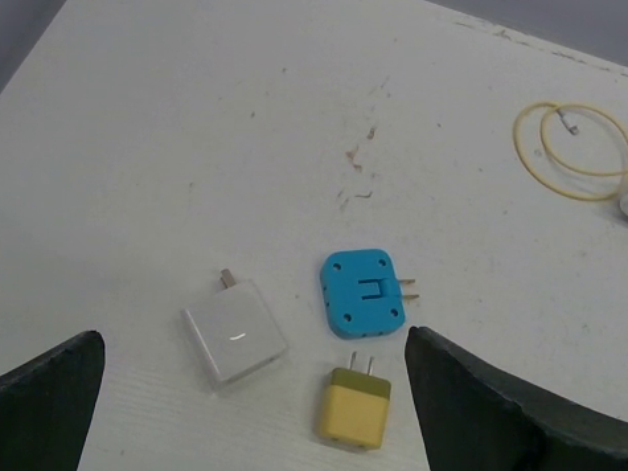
The surface at x=35, y=216 vs the surface at x=98, y=467: is the first one farther from the camera? yep
Does the surface at x=263, y=352 lie beyond 20 centimetres of the camera? yep
Please estimate how far the surface at x=491, y=211 lies from the surface at x=98, y=467. No need to be exact. Write numbers in words. thirty-six centimetres
How far into the scene is the surface at x=210, y=166, counting from the camera? No need to be exact. Write numbers in words. forty-two centimetres
Tell me the distance from the camera to the surface at x=497, y=4. No need to be exact. Write numbers in words. fifty-nine centimetres
What is the distance between the camera and the surface at x=491, y=211? No need to be exact. Write numbers in words. forty-six centimetres
How far away does the surface at x=78, y=437 sit from the point where this was shot? No need to be exact. Write numbers in words. twelve centimetres
Please compute the straight-line distance between the surface at x=263, y=352 and the surface at x=78, y=437. No need to be exact. Write numbers in words. twenty-two centimetres
